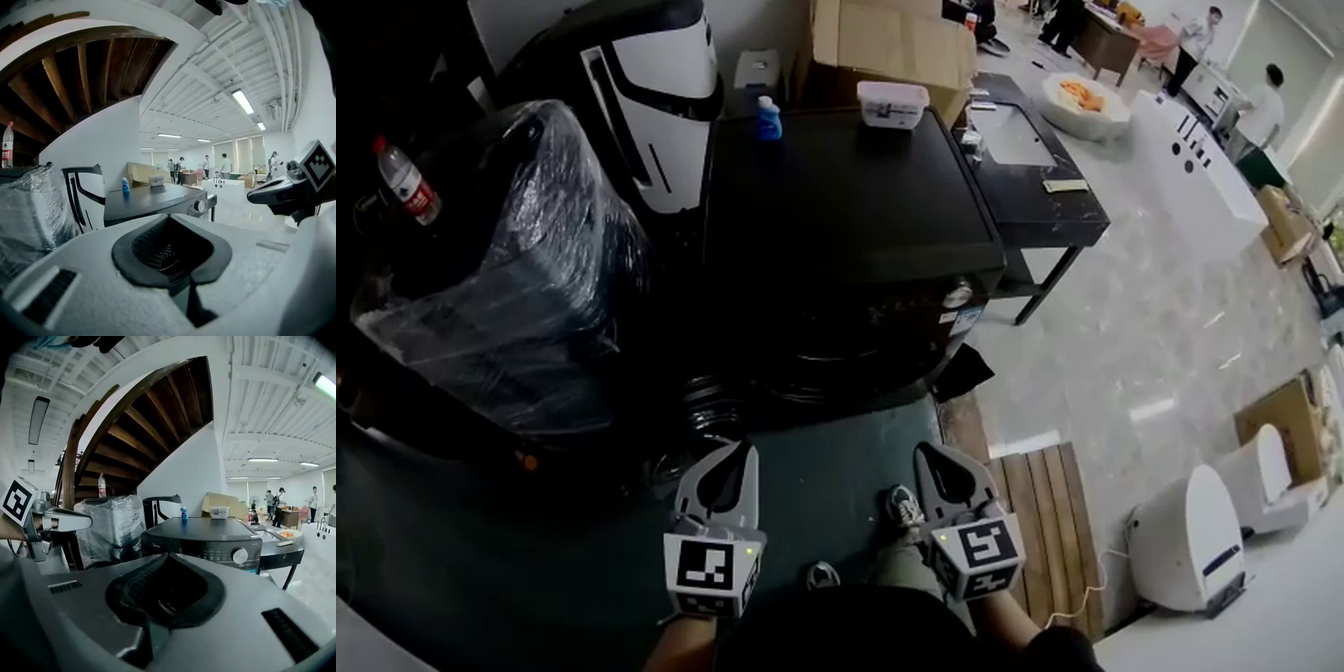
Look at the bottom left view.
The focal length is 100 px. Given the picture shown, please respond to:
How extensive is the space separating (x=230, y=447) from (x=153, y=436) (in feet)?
9.263

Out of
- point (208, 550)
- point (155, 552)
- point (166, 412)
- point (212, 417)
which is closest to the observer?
point (208, 550)

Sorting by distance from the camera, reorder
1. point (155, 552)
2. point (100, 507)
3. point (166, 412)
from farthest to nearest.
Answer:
1. point (166, 412)
2. point (100, 507)
3. point (155, 552)

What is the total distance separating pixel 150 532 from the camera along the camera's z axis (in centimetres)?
54.4

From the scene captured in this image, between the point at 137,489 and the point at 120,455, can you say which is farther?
the point at 137,489

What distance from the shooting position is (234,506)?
3.569 ft

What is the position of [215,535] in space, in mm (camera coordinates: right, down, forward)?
(222, 148, 431)

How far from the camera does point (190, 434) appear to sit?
1.652m

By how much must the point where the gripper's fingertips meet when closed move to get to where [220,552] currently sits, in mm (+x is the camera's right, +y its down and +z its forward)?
(224, 150, 253)

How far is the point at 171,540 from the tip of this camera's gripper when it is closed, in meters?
0.357

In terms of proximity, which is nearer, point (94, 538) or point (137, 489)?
point (94, 538)

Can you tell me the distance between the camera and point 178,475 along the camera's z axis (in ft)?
6.109

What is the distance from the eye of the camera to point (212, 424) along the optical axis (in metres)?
1.549

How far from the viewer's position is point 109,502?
0.688m

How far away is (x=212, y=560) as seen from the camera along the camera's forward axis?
36.6 centimetres

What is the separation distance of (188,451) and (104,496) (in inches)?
64.98

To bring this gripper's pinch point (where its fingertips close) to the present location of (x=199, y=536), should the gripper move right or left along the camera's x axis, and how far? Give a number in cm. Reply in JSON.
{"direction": "right", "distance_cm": 15.5}

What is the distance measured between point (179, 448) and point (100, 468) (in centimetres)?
145.0

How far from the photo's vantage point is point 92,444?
0.848m

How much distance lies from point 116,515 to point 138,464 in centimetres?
121.8

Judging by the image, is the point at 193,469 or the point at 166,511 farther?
the point at 193,469

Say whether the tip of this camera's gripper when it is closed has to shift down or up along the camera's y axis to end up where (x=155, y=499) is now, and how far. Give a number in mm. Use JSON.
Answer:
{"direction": "up", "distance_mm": 127}

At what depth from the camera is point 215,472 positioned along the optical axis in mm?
1681

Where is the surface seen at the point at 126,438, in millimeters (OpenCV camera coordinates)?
(-524, -822, 1061)

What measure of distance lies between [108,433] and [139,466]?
86.1cm

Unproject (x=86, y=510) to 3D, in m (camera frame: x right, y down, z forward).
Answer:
(-0.687, 0.052, 0.694)

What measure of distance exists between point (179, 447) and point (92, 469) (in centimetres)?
156.3
